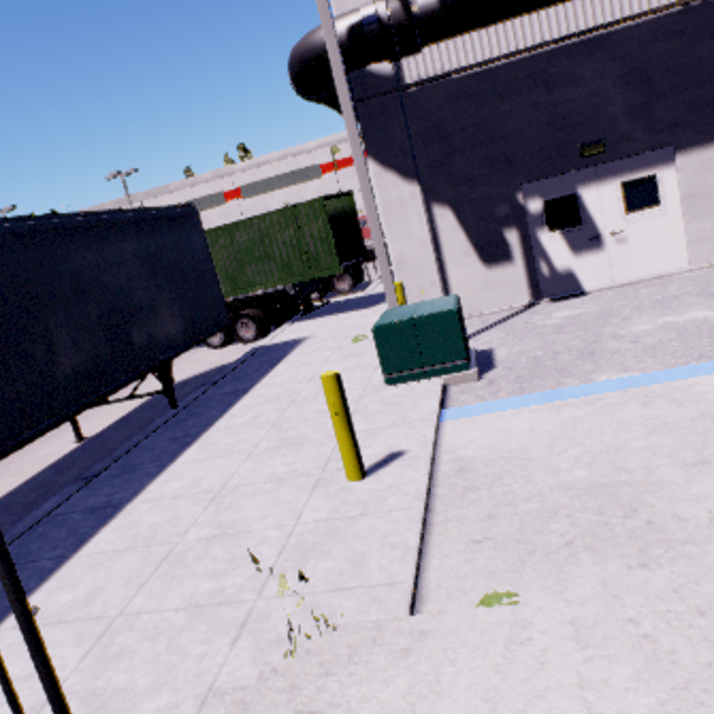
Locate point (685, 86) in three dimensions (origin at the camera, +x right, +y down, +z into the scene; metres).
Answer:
(6.36, -5.25, 13.79)

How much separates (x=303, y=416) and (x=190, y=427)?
2.25 m

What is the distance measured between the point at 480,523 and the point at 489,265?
10.1 m

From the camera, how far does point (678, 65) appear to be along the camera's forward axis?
13.7 meters

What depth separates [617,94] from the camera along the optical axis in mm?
14001

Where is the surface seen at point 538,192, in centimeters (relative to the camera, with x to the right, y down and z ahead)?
(379, -344, 1473)

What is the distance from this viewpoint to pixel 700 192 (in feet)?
46.6

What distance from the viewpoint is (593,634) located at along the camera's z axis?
121 inches

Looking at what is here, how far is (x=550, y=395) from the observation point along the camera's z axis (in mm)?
8725

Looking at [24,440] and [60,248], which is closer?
[24,440]

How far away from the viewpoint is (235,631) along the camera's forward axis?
16.1ft

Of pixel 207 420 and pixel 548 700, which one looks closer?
pixel 548 700

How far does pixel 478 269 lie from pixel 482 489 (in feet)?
30.7

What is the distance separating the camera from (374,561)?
17.8ft

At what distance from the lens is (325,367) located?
43.5 feet

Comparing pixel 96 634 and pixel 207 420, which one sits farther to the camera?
pixel 207 420

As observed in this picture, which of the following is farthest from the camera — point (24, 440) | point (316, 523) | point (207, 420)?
point (207, 420)

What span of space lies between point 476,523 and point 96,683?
3224 mm

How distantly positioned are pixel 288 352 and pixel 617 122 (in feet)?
27.7

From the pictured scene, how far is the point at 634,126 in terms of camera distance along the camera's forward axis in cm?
1409

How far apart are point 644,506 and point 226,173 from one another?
72.1 m

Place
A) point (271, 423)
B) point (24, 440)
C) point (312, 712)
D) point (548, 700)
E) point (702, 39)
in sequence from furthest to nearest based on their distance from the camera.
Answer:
point (702, 39), point (271, 423), point (24, 440), point (312, 712), point (548, 700)

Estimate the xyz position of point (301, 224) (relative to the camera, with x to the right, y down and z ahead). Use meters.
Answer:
(-1.62, -3.70, 19.35)
